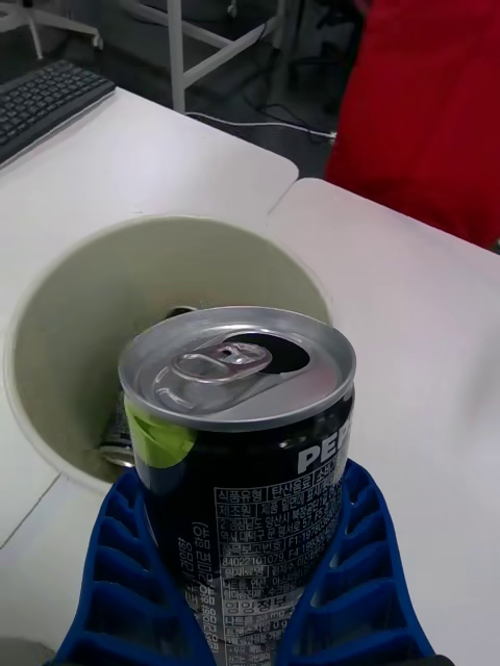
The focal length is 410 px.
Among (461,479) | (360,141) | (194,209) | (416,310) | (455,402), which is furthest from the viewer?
(360,141)

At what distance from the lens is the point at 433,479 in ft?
1.470

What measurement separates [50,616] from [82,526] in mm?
74

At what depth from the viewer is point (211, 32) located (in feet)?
7.528

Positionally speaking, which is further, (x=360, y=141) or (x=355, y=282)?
(x=360, y=141)

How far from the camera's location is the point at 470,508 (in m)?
0.435

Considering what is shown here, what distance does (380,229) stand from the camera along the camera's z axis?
64.6 cm

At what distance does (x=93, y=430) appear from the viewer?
35.7cm

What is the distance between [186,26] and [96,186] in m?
2.287

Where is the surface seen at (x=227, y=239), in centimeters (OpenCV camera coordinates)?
(-1.6, -7.4, 31.9)

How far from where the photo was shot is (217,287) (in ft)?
1.174

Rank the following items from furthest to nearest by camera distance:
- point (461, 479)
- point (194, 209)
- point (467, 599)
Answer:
point (194, 209)
point (461, 479)
point (467, 599)

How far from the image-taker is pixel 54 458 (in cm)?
21.2

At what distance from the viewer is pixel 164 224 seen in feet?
1.004

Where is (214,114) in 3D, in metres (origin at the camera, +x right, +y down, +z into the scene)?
(-0.178, -1.131, 2.088)

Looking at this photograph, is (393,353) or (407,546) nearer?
(407,546)

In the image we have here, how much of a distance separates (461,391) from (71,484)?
1.519 feet

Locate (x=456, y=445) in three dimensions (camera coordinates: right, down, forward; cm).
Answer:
(24.0, 12.8, 47.0)

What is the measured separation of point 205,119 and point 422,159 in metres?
1.713

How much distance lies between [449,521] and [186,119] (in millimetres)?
757

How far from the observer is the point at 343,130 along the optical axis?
71.9cm

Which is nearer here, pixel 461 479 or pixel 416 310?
pixel 461 479

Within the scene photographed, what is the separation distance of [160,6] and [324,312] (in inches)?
121.90
